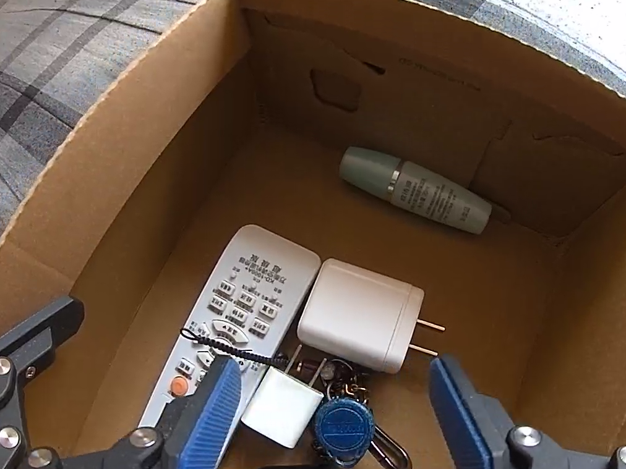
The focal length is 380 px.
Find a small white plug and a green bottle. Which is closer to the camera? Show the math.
Small white plug: at (281, 405), depth ~ 15.7 cm
Green bottle: at (415, 196), depth ~ 19.8 cm
Comparison: 15.7 < 19.8
Closer to the camera: small white plug
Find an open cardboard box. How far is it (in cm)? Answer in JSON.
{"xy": [127, 131], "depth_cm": 13.0}
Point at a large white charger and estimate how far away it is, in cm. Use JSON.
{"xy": [359, 313], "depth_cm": 16.9}
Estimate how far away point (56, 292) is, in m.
0.123
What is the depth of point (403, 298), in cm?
17.1
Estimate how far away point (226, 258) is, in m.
0.184
